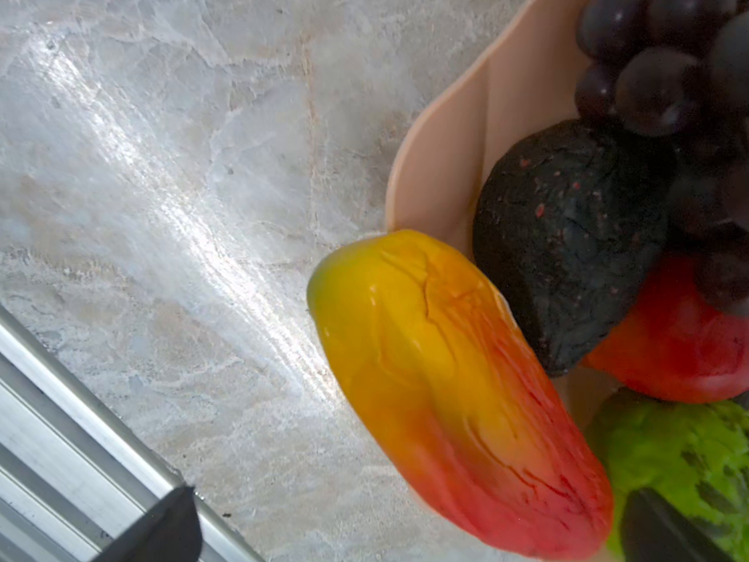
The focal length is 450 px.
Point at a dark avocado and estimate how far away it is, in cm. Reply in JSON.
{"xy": [569, 218], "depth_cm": 13.6}
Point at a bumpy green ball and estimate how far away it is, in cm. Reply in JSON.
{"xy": [698, 452], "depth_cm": 14.7}
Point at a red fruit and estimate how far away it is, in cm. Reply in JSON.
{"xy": [681, 352], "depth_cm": 14.7}
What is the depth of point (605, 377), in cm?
18.3
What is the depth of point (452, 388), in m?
0.11
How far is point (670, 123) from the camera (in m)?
0.11
